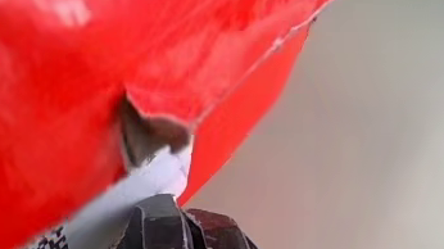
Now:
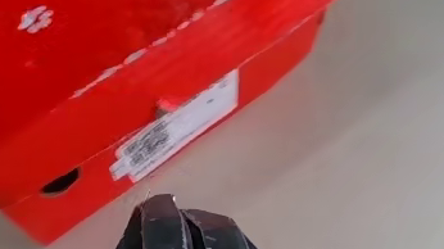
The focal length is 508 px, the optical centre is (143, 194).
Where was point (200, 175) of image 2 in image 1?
out of view
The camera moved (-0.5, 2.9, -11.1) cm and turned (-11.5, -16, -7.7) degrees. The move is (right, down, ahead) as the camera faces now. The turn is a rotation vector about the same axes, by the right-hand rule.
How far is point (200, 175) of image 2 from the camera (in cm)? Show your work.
Match in image 1: out of view, so can't triangulate
Depth ≈ 20.1 cm
